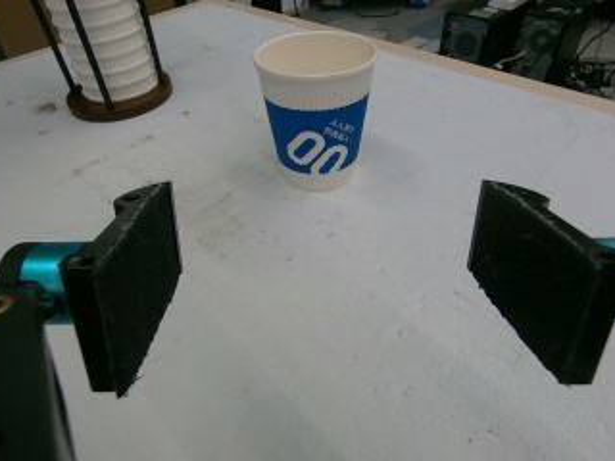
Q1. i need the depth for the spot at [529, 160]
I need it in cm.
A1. approx. 32.7 centimetres

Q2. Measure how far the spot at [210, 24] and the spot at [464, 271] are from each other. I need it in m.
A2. approx. 0.548 metres

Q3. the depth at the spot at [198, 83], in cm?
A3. approx. 45.9 centimetres

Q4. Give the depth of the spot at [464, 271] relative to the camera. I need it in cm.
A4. approx. 24.9 centimetres

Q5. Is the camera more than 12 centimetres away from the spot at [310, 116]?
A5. yes

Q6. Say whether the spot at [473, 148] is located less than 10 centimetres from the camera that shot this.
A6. no

